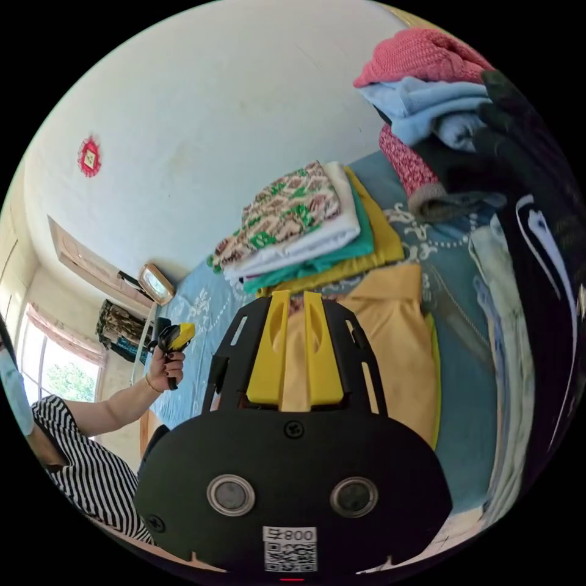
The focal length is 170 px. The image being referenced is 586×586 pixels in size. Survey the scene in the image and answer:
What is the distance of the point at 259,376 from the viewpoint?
6.6 cm

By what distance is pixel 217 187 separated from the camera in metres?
0.673

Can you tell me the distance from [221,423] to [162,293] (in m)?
1.733

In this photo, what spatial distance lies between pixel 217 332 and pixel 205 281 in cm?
44.5

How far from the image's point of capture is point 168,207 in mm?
726

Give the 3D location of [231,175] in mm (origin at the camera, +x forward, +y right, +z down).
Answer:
(634, -291, -557)

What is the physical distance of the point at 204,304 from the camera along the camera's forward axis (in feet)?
2.507

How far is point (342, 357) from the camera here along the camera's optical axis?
0.240 feet

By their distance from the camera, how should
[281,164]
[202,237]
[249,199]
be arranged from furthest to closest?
1. [202,237]
2. [249,199]
3. [281,164]

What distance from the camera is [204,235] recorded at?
90.8cm

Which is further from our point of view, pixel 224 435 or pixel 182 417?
pixel 182 417

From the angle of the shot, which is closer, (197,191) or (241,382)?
(241,382)

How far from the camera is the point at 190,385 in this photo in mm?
543

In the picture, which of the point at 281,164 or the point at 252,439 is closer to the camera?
the point at 252,439

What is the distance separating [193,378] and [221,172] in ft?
2.921

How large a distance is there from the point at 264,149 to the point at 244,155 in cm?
9.0

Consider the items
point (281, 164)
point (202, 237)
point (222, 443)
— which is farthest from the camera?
point (202, 237)

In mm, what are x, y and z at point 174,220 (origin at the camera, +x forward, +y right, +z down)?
(799, -711, -455)

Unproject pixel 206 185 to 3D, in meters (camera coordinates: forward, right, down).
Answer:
(0.661, -0.435, -0.542)

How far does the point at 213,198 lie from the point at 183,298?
71.3 centimetres

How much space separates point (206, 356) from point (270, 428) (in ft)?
2.052

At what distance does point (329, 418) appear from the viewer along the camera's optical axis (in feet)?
0.154

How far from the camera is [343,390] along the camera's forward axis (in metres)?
0.061
